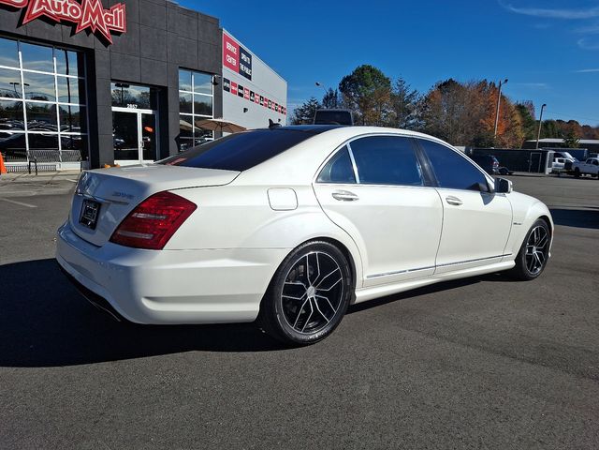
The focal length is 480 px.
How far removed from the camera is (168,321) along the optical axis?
2879 millimetres

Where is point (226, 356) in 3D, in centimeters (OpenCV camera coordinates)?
(-49, 88, 318)

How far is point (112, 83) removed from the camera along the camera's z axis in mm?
21094

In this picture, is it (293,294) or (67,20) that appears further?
(67,20)

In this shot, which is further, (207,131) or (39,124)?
(207,131)

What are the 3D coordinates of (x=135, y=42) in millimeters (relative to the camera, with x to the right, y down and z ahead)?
(-7217, -7998, 20969)

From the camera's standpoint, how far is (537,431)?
2412 millimetres

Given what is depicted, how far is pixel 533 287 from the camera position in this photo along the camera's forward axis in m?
5.07

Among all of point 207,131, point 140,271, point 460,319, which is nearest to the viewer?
point 140,271

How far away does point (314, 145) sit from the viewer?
3.56 m

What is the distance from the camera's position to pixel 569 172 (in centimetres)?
3975

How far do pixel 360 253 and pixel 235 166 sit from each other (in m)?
1.12

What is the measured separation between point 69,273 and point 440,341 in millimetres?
2676

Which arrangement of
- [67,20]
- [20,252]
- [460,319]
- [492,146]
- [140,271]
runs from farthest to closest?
[492,146] → [67,20] → [20,252] → [460,319] → [140,271]

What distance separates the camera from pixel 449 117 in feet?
192

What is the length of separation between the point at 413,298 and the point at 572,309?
1.42 meters

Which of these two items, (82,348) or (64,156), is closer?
(82,348)

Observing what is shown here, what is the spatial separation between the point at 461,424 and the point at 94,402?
1.95m

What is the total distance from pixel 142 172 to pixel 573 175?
44.1 m

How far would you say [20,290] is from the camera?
4367mm

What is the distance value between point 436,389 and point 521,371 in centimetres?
66

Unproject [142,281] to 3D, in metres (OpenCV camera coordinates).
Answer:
(-0.90, 0.33, 2.75)

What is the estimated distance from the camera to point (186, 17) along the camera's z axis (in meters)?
23.0
